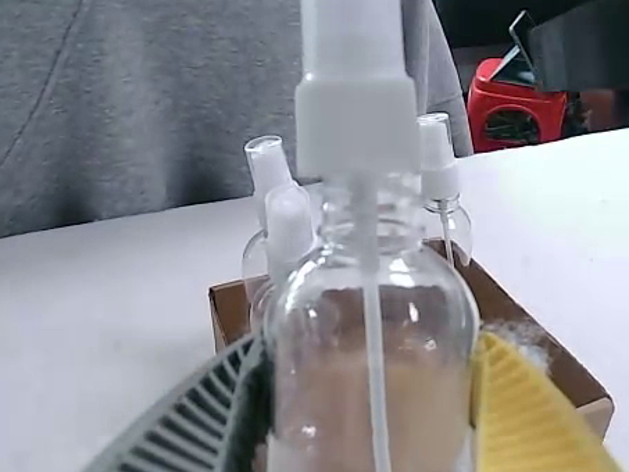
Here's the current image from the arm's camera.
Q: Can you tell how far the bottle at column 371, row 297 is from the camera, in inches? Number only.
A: 4.3
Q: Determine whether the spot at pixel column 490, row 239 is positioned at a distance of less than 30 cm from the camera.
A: Nope.
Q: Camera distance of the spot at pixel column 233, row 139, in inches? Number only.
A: 21.0
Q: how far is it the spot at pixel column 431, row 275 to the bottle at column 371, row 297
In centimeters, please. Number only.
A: 1.3
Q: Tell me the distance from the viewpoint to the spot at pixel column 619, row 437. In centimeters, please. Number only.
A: 32.6
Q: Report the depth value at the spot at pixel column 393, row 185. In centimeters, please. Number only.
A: 11.1
